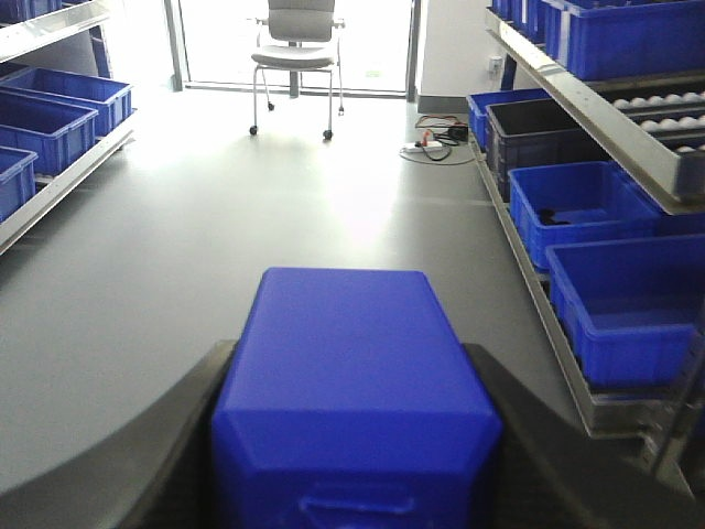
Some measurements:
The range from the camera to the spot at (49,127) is 2.29m.
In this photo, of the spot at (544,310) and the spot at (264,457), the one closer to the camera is the spot at (264,457).
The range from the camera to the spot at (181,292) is 1.81m.
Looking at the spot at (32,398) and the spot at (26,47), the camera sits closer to the spot at (32,398).
